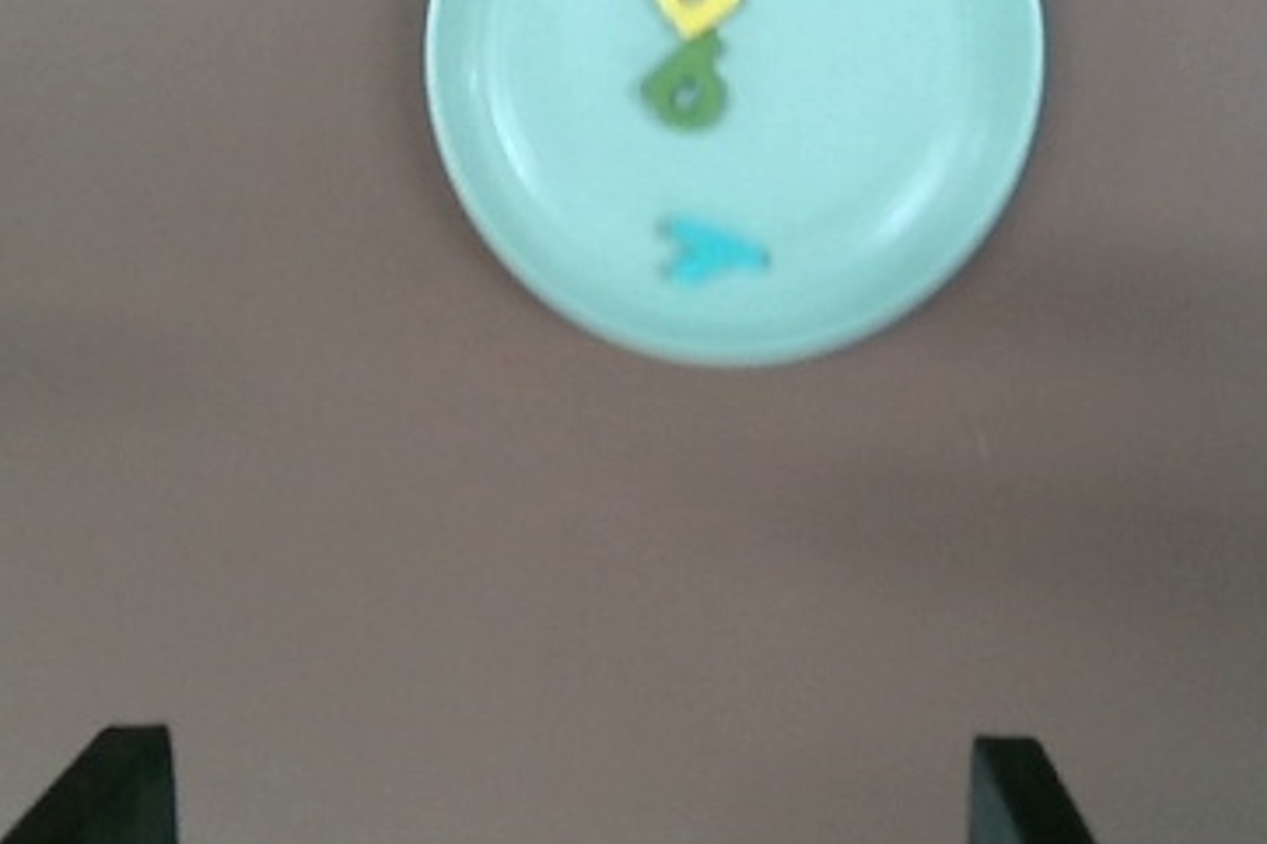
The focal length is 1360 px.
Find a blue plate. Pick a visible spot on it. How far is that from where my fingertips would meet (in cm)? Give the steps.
Where the fingertips would meet: at (584, 765), depth ≈ 16.4 cm
Blue plate: at (761, 232), depth ≈ 46.8 cm
Ahead = object depth − fingertip depth = 46.8 − 16.4 = 30.4 cm
Right of the fingertips ≈ 4.1 cm
Down from the fingertips ≈ -7.3 cm
Distance = √(ahead² + right² + down²) = √(30.4² + 4.1² + (-7.3)²) = 31.5 cm
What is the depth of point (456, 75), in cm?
44.5
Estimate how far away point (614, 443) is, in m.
0.498
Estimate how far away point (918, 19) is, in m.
0.447
